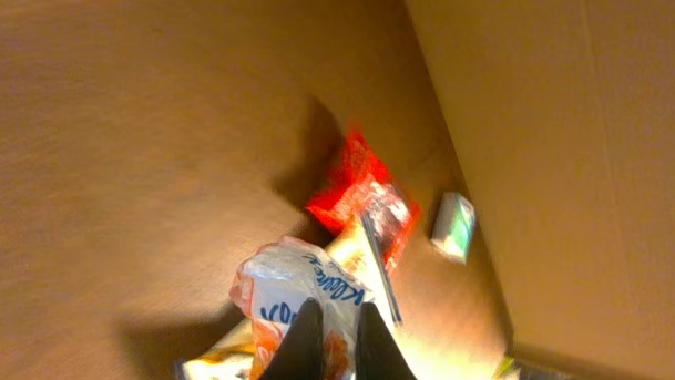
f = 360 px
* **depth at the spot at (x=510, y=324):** 623 mm
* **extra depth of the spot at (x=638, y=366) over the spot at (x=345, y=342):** 426 mm
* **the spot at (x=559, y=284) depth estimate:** 534 mm
